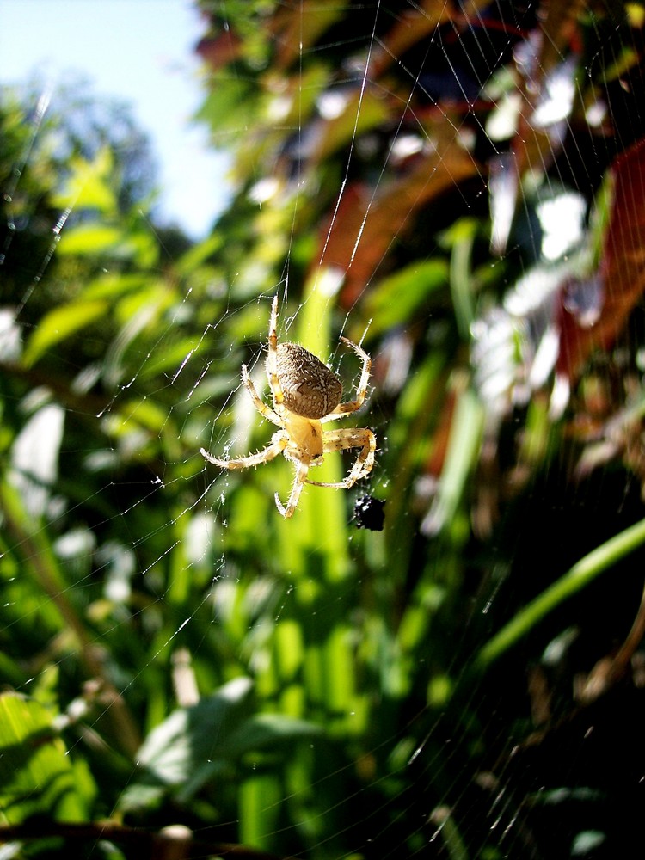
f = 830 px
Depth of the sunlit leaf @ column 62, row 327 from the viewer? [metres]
0.522
